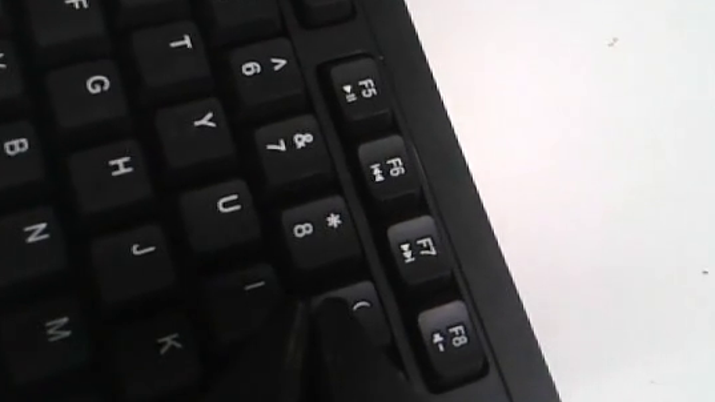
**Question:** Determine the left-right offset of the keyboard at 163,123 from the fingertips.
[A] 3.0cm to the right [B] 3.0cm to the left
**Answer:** B

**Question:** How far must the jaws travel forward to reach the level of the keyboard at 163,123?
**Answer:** 3.4cm

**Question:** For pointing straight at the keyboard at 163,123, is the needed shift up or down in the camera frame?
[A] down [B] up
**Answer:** B

